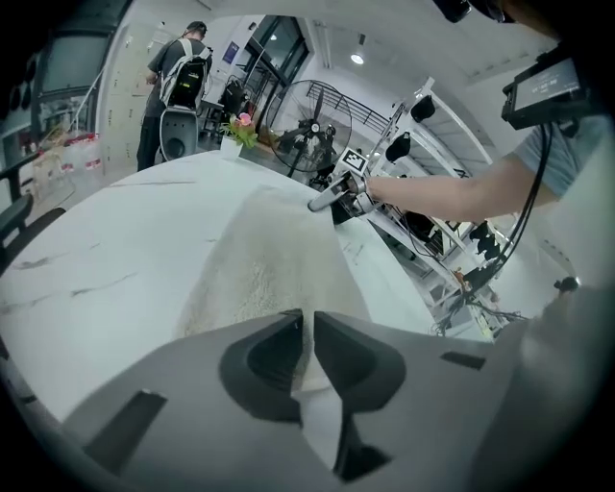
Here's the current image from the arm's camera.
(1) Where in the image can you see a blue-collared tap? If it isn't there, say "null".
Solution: null
(2) Work out whether the surface at column 203, row 222 or the surface at column 215, row 278 is the more distant one.
Solution: The surface at column 203, row 222.
(3) At which pixel can you see the towel, and how far away, in centimeters? If it isn't there, say "null".
Solution: column 273, row 259, 16 cm
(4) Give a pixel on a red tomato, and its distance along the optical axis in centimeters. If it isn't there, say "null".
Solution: null
(5) From this vantage point, how far off is the surface at column 425, row 328? Round it.
Solution: 22 cm.
